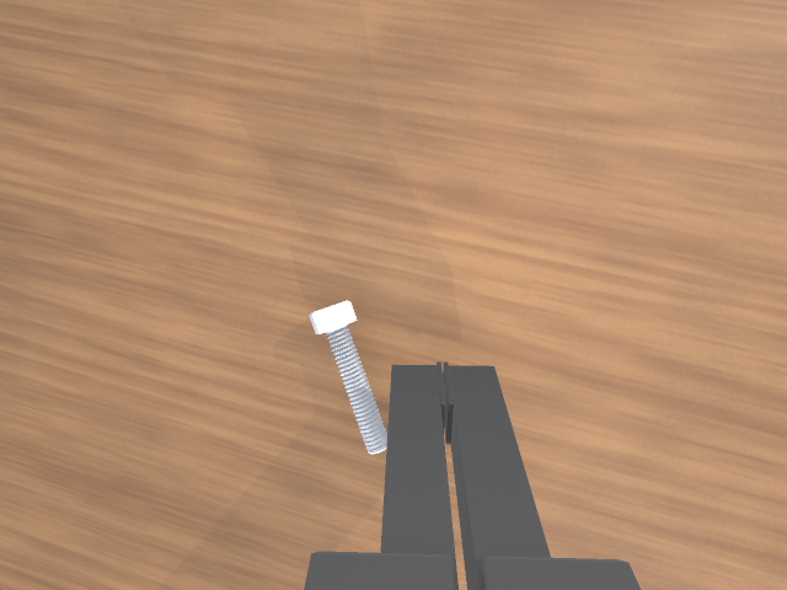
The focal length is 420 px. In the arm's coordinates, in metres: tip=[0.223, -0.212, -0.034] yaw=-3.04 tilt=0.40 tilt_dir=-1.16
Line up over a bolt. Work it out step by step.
Bolt: at (352, 371)
Going straight down, the gripper lands at: (443, 369)
Gap right in the image ≈ -0.027 m
Gap up in the image ≈ 0.001 m
Image right, in the arm's axes = (cos(yaw), sin(yaw)) = (cos(-3.04), sin(-3.04)) = (-0.995, -0.101)
Image up, in the arm's axes = (-sin(yaw), cos(yaw)) = (0.101, -0.995)
Move = gap right · image right + gap up · image up = -0.027 · (-0.995, -0.101) + 0.001 · (0.101, -0.995) = (0.027, 0.002) m
New position = tip + move = (0.223, -0.212) + (0.027, 0.002) = (0.250, -0.210) m
Length of the move = √(0.027² + 0.002²) = 0.027 m
Already lined up (within 0.02 m)? 0.027 ≥ 0.02, so no
